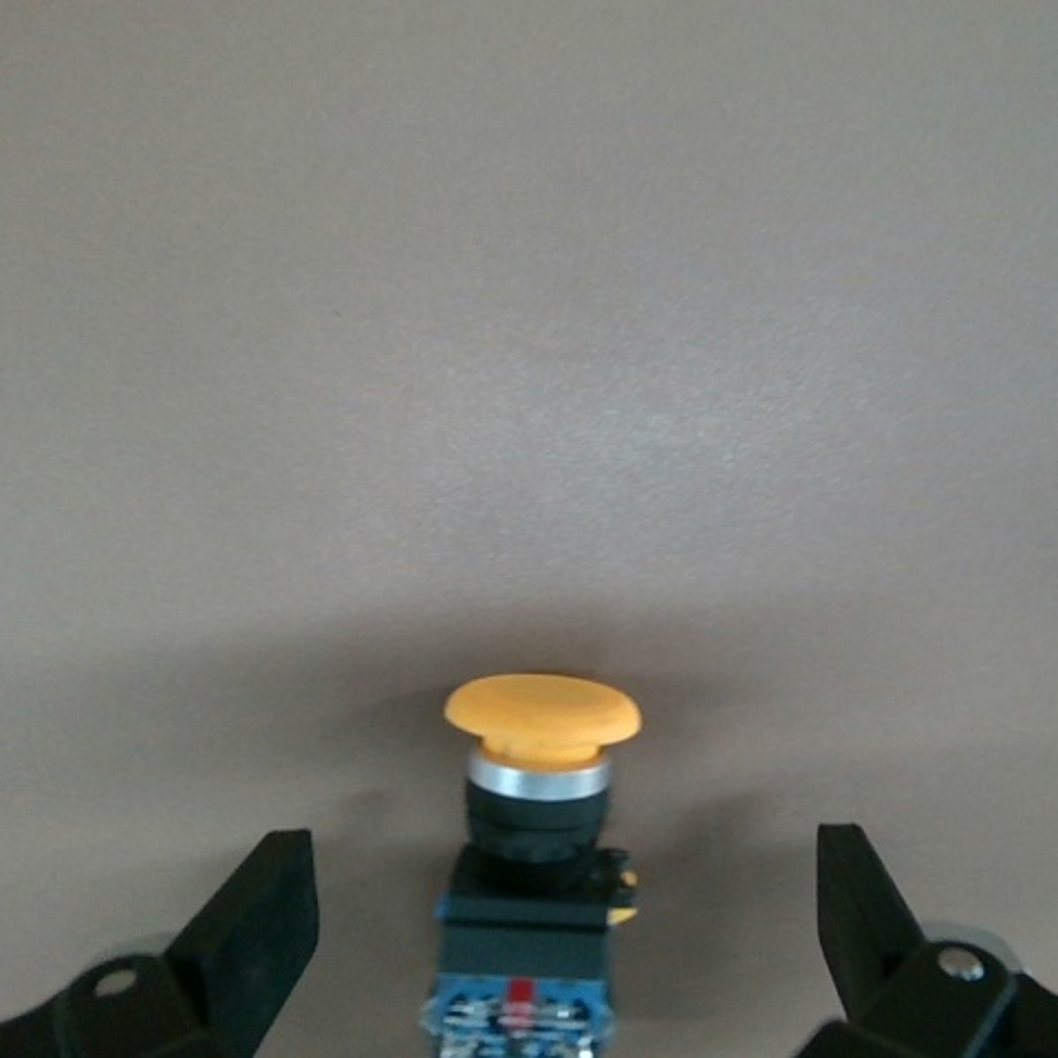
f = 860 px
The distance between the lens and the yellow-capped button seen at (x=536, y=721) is 16 centimetres.
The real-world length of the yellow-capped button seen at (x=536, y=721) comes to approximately 4 centimetres.
